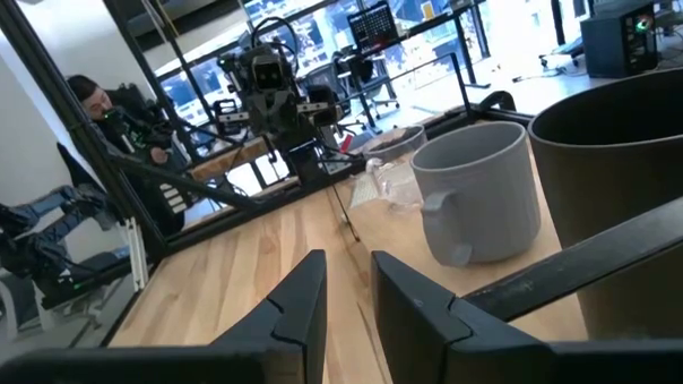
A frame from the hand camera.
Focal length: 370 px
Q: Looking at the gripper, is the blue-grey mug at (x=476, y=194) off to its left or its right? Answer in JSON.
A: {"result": "right"}
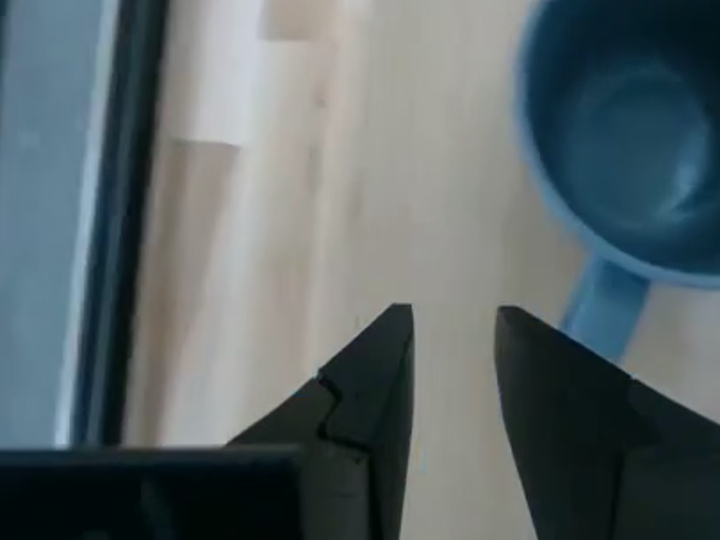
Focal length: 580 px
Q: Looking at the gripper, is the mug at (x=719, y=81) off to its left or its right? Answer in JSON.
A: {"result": "right"}
